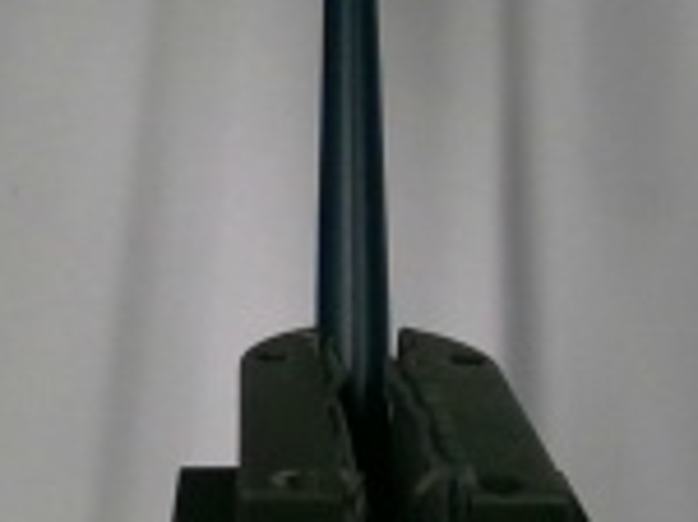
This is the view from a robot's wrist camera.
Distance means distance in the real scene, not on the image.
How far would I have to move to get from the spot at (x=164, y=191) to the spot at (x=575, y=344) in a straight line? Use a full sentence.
The distance of the spot at (x=164, y=191) from the spot at (x=575, y=344) is about 9.7 cm.
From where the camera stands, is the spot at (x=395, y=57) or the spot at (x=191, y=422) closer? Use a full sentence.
Comparing the spot at (x=395, y=57) with the spot at (x=191, y=422), the nearer to the camera is the spot at (x=191, y=422).
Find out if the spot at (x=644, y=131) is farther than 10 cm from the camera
Yes.
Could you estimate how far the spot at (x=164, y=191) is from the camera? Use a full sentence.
The depth of the spot at (x=164, y=191) is 22.8 cm.
